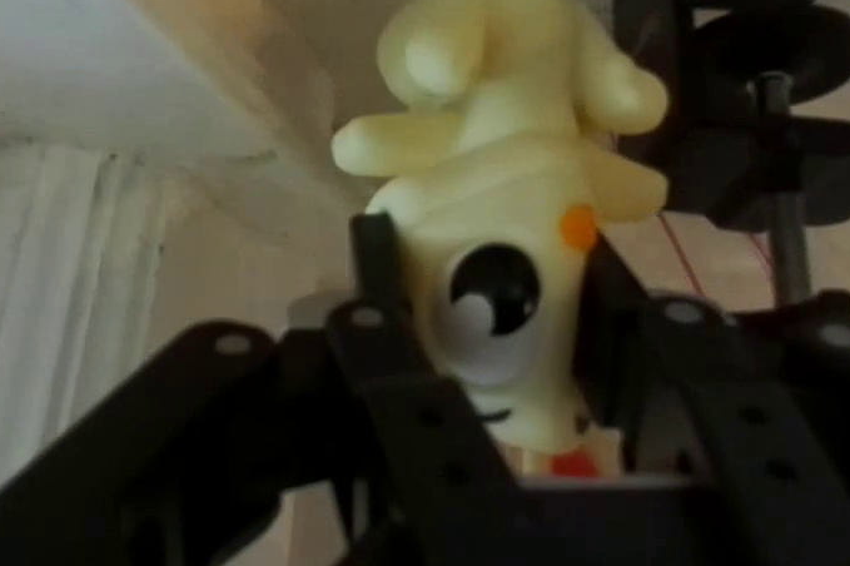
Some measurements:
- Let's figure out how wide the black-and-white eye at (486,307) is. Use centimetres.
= 1.5
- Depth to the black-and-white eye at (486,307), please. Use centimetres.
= 14.5
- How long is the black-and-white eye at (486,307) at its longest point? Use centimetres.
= 2.3
